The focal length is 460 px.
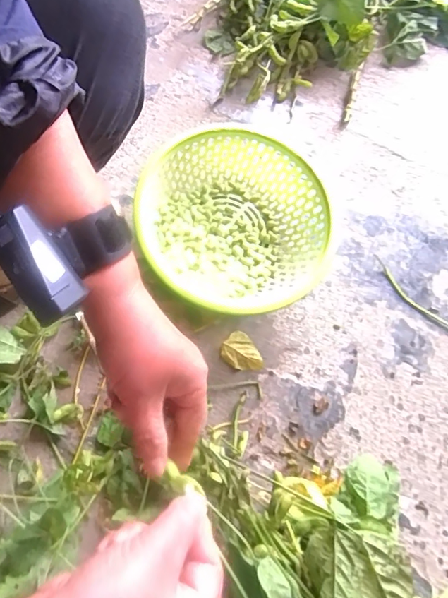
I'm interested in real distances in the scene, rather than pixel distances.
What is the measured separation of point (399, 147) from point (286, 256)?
305 mm

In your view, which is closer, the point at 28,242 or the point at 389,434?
the point at 28,242

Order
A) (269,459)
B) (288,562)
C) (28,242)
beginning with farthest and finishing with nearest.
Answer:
1. (269,459)
2. (288,562)
3. (28,242)

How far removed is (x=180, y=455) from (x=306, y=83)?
2.289 feet

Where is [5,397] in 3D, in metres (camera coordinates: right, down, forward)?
(-0.302, 0.131, 0.612)

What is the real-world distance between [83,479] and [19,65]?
0.504 m

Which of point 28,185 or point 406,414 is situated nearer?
point 28,185

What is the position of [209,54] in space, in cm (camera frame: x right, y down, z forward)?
(-2.8, -46.4, 81.0)

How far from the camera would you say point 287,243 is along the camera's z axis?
73.6cm

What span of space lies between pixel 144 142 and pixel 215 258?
238 millimetres

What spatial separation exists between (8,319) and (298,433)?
1.418 feet

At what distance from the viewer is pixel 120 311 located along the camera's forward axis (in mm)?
294

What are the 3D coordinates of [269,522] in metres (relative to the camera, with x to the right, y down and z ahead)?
(0.041, 0.246, 0.602)

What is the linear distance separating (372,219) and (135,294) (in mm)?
578

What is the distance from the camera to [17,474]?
602 mm

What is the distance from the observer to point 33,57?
243 mm

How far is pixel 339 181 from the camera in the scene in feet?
2.605

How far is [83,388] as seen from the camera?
640mm

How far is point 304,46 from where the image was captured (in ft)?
2.652

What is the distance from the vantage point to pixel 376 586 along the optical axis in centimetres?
57.6

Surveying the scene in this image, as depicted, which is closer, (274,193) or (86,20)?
(86,20)

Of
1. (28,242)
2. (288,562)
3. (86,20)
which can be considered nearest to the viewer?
(28,242)

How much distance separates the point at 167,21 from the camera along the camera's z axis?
0.808m
